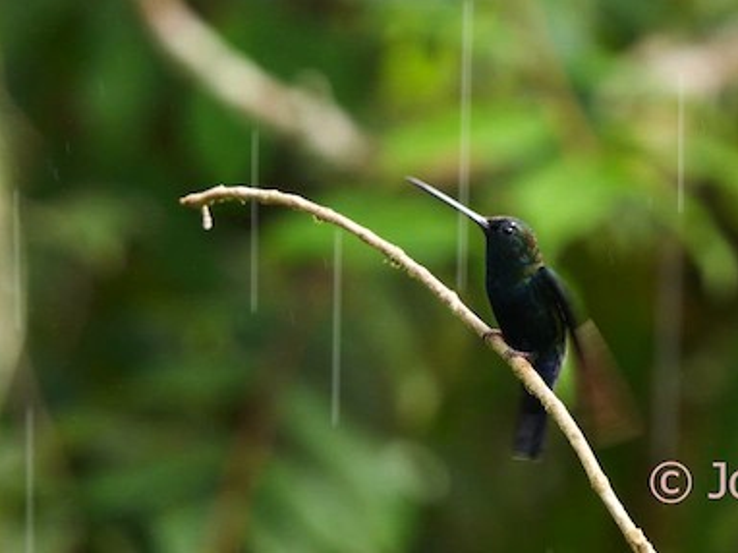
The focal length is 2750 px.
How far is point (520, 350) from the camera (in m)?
1.036
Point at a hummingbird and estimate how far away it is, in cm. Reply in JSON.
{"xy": [541, 327], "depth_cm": 105.5}
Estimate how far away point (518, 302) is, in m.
1.069
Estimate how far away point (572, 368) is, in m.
1.026
